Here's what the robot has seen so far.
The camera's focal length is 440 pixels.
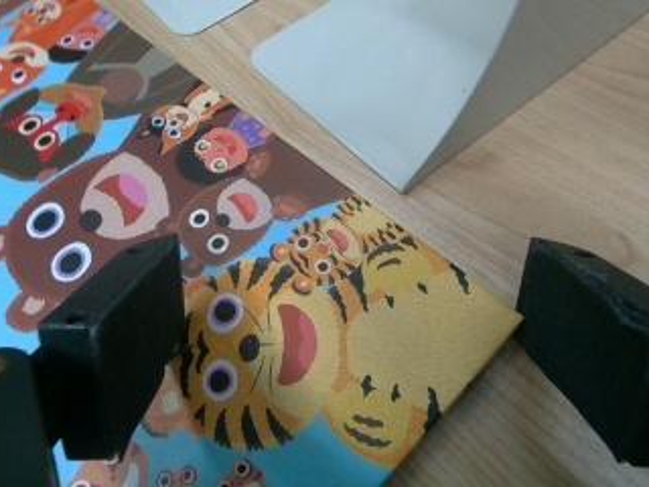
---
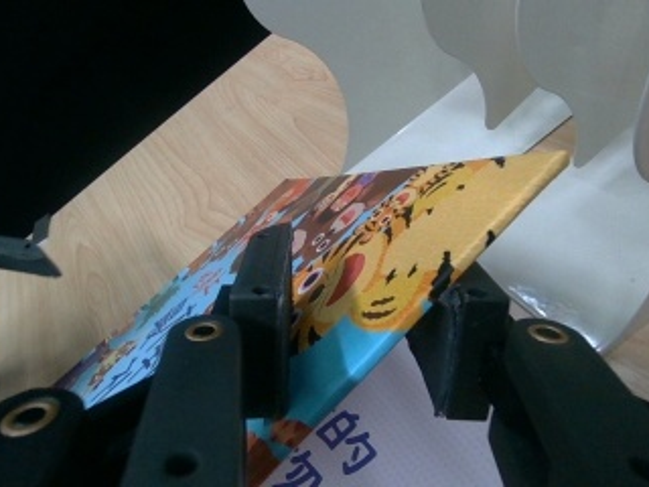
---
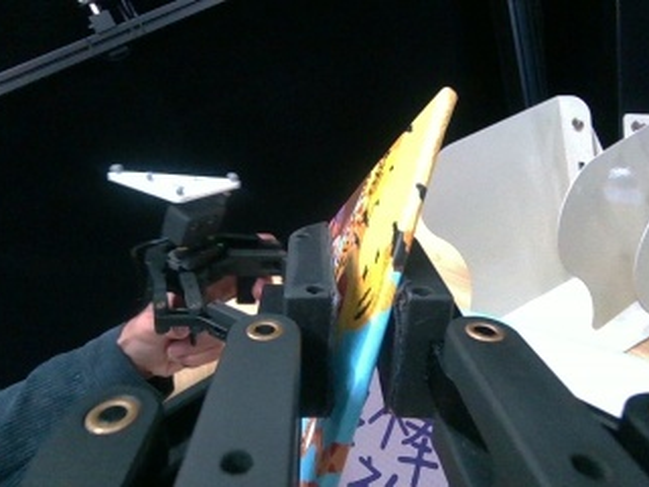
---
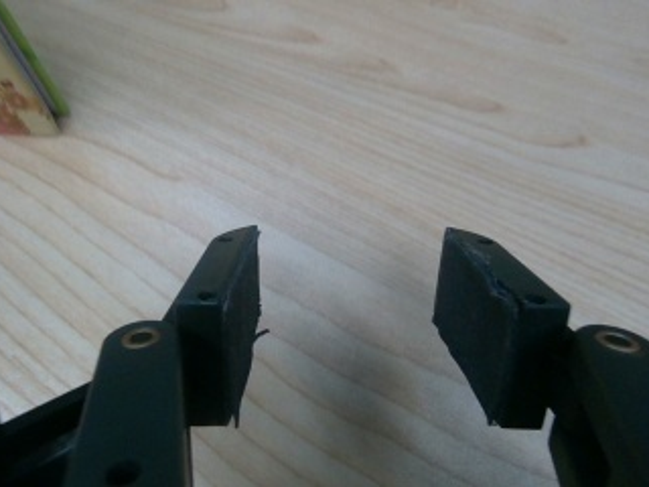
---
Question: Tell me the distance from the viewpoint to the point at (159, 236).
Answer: The camera is separated from the point at (159, 236) by 0.141 m.

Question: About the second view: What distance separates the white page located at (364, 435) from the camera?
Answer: The white page located at (364, 435) has a depth from the camera of 0.206 m.

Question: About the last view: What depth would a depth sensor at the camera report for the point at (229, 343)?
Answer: The point at (229, 343) lies at roughly 0.072 m from the camera.

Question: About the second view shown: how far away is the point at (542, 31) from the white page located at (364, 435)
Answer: Going straight from the white page located at (364, 435) to the point at (542, 31) covers 0.182 m.

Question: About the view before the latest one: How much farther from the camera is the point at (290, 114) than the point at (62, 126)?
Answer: From the viewpoint, the point at (290, 114) is farther than the point at (62, 126) by approximately 0.188 m.

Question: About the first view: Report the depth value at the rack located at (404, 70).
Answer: The camera is separated from the rack located at (404, 70) by 0.147 m.

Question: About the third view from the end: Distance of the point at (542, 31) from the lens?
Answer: The point at (542, 31) has a depth from the camera of 0.162 m.

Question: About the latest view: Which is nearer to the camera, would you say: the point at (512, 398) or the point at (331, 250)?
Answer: Measured from the camera, the closer of the point at (512, 398) and the point at (331, 250) is the point at (512, 398).

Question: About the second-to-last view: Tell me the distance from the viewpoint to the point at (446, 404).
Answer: The depth of the point at (446, 404) is 0.075 m.

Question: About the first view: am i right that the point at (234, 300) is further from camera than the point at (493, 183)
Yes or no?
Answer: no

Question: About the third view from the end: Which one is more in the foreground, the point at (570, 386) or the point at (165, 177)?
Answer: The point at (570, 386) and the point at (165, 177) differ in depth, and the closer of them is the point at (570, 386).

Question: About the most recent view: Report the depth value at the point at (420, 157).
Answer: The distance between the lens and the point at (420, 157) is 0.163 m.

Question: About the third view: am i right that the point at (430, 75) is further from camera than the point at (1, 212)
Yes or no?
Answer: yes

